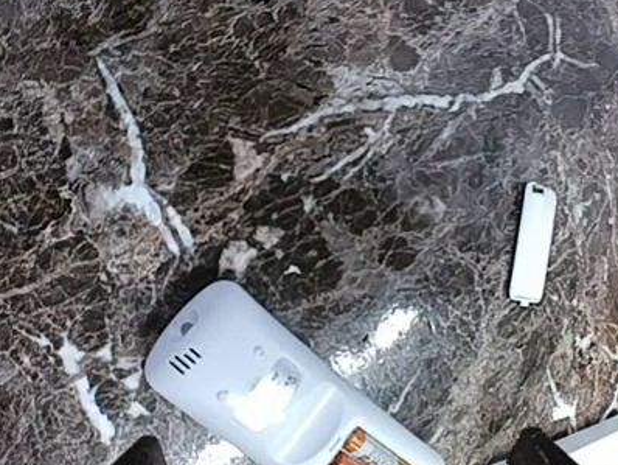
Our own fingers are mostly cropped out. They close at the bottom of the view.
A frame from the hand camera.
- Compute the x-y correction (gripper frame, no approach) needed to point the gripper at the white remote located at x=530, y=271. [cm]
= right 9.9, then down 5.9
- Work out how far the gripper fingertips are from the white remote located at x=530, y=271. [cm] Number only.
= 19.2
